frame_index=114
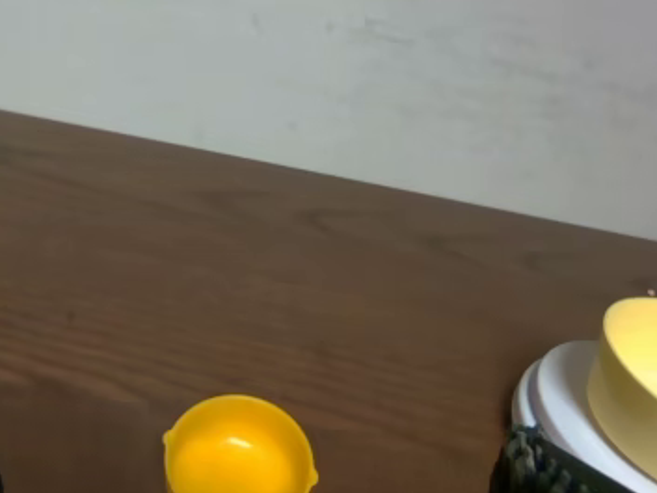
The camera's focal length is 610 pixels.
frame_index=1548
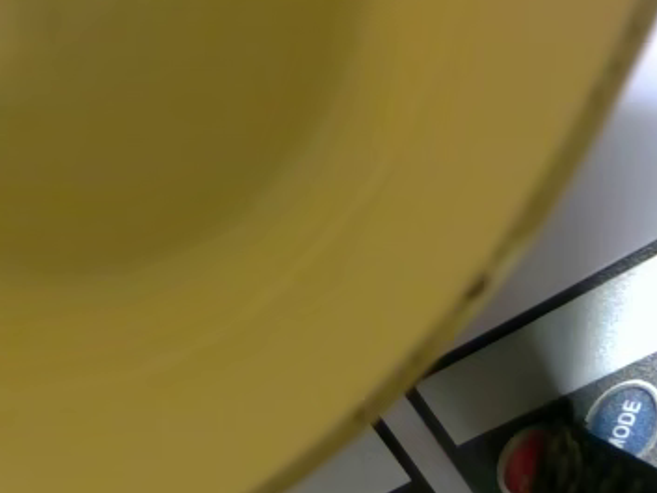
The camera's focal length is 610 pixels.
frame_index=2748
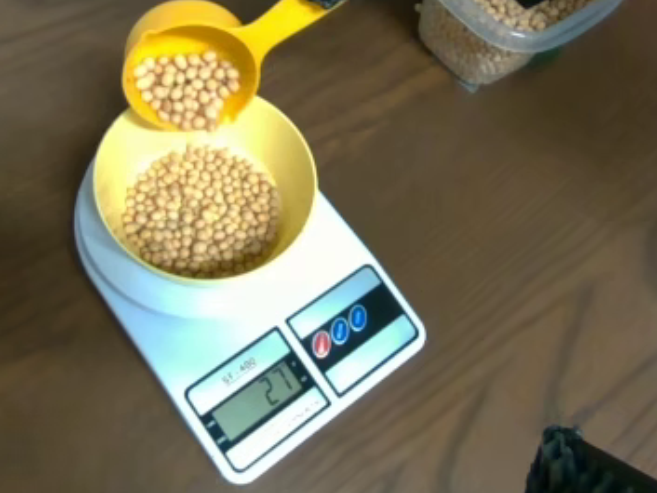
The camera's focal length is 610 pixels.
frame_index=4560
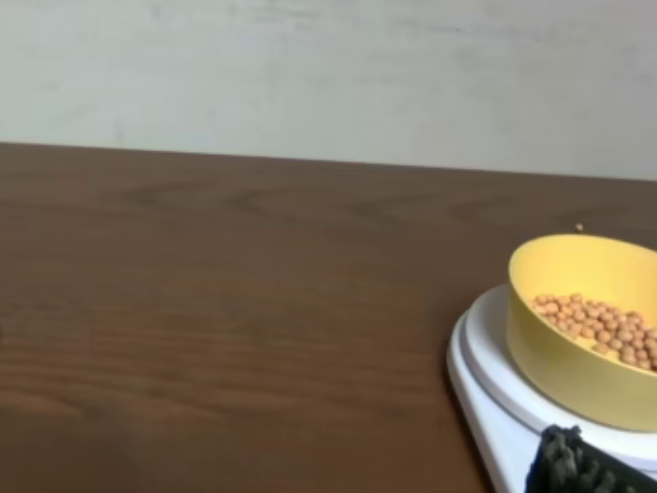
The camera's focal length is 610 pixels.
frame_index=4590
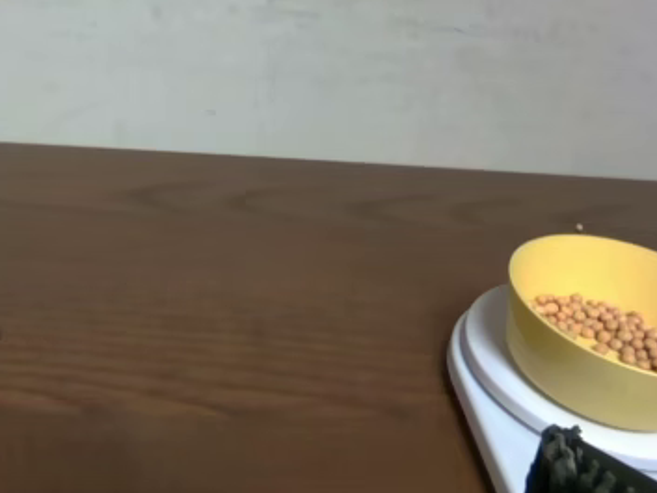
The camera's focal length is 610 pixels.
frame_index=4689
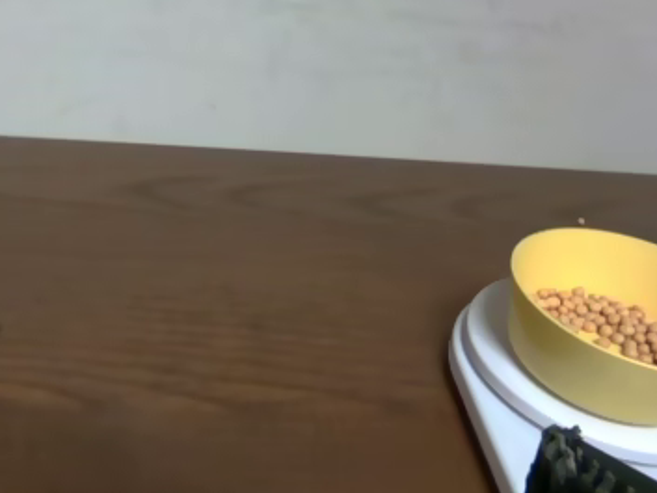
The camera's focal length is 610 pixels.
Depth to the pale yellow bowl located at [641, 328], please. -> 35.3 cm
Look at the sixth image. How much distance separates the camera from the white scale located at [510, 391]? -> 31.5 cm
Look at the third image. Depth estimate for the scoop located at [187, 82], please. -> 28.5 cm
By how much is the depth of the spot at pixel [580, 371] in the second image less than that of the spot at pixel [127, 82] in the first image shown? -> 46.4 cm
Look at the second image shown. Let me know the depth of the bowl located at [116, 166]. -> 8.2 cm
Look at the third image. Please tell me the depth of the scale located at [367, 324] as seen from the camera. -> 37.7 cm
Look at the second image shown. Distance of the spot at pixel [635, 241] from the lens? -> 9.3 cm
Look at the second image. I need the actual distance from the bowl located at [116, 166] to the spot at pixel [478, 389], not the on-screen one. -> 6.5 cm
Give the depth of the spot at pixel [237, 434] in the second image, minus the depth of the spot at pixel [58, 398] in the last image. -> -25.6 cm
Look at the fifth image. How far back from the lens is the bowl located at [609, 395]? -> 28.8 cm
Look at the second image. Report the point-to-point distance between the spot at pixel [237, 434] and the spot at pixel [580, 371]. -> 7.3 cm
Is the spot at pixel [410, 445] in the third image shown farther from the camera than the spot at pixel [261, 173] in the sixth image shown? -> Nope
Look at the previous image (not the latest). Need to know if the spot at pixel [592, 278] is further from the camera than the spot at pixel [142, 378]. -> Yep
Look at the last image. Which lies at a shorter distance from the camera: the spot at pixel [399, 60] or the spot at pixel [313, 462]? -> The spot at pixel [313, 462]
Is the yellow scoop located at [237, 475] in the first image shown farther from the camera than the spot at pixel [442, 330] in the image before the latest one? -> Nope
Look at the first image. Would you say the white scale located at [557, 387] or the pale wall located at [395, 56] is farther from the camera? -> The pale wall
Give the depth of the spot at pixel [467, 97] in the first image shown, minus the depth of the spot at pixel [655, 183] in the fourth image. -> -12.4 cm
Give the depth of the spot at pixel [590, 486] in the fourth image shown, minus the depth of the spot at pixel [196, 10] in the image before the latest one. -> -44.5 cm
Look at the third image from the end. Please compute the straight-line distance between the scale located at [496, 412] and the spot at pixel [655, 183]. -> 51.2 cm
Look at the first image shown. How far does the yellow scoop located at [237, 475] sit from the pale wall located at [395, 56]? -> 42.1 cm
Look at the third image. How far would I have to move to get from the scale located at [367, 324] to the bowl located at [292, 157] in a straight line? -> 11.2 cm
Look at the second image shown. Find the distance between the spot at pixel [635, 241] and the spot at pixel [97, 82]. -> 8.0 cm
